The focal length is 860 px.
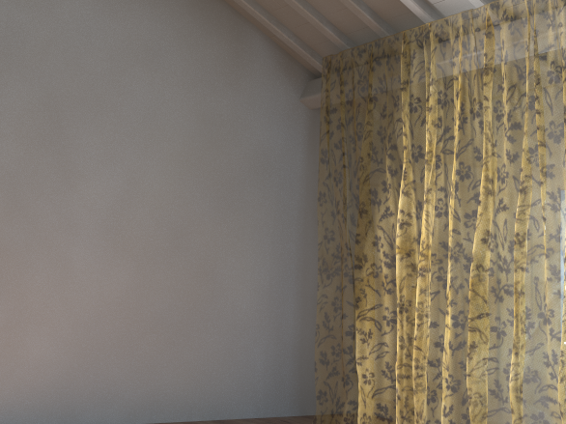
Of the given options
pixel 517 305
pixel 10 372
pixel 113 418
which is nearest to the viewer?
pixel 10 372

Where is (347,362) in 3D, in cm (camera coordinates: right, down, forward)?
(120, 281, 1628)

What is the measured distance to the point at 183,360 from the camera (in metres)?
5.93

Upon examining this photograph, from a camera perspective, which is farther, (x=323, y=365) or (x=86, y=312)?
(x=323, y=365)

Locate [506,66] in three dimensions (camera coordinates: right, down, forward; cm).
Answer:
(349, -228, 1328)

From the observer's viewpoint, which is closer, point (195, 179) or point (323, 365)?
point (195, 179)

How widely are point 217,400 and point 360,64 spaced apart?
11.2 metres

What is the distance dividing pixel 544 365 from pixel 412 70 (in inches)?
204

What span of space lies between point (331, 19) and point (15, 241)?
8.38 ft

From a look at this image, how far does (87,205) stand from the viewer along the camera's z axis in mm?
5594

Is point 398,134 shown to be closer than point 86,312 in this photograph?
No

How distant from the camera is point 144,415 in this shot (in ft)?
18.9

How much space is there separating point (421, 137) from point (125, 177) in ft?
34.6

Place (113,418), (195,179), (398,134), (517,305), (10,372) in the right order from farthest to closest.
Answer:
(517,305) → (398,134) → (195,179) → (113,418) → (10,372)

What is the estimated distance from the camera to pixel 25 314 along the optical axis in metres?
5.35

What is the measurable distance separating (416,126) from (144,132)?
1042cm

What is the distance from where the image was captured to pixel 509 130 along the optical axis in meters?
13.5

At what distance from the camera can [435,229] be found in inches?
591

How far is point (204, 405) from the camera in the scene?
6.01 m

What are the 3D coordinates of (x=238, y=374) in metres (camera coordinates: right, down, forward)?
(-0.32, 1.15, 6.16)

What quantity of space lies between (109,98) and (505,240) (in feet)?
30.0

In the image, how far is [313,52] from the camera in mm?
6308

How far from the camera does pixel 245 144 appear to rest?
20.6 ft
